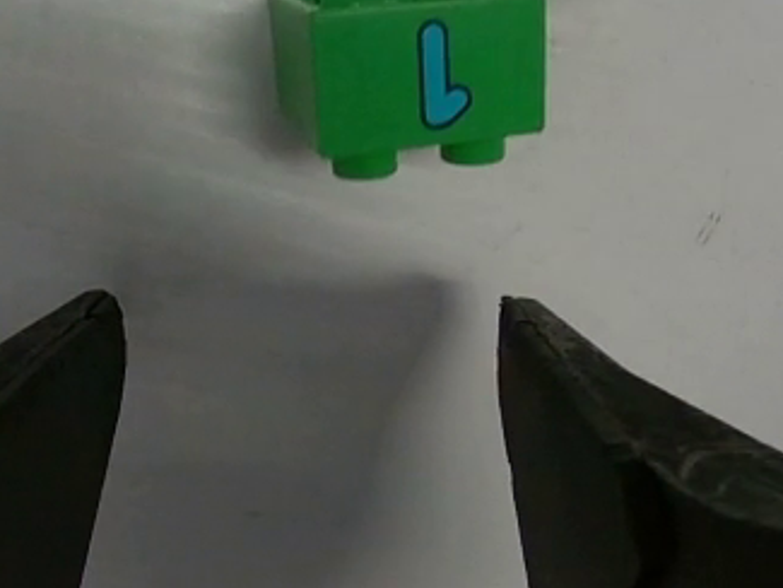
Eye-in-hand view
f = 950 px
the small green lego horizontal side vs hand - Right.
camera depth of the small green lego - 12.1 centimeters.
